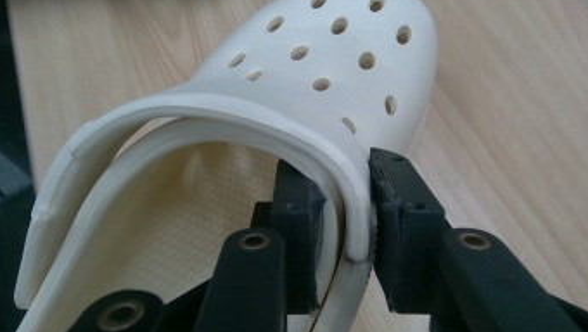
Between point (6,71) and point (417,241), the one that comes first in depth is point (417,241).
Seen from the camera, point (11,108) lies at a depth of 24.1cm.
The estimated distance from point (353,284) to point (6,71) is 27.6cm.
